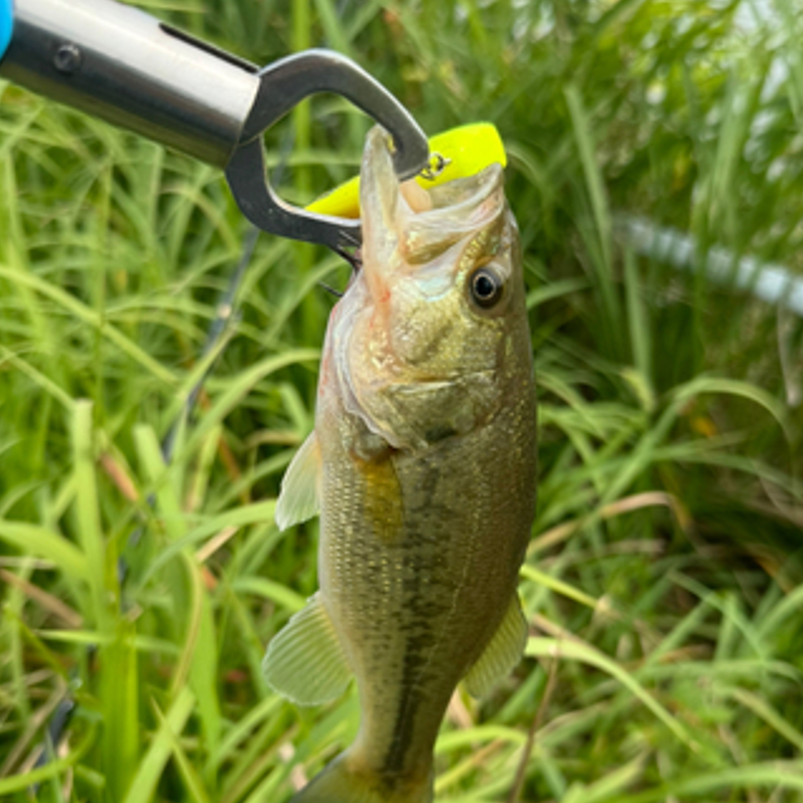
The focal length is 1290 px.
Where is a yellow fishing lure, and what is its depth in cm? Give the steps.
Position in the image: (444, 144)
Endpoints: (308, 210), (499, 139)
Apparent size = √((499 − 308)² + (210 − 139)²) = 204 px
Physical size ≈ 5.2 cm
Distance = focal length × physical size ÷ apparent size = 1290 × 5.2 ÷ 204 = 32.9 cm
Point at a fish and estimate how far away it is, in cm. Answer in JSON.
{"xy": [416, 497], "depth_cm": 33.1}
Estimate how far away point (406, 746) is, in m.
0.365
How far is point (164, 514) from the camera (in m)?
0.474
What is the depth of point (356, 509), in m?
0.332
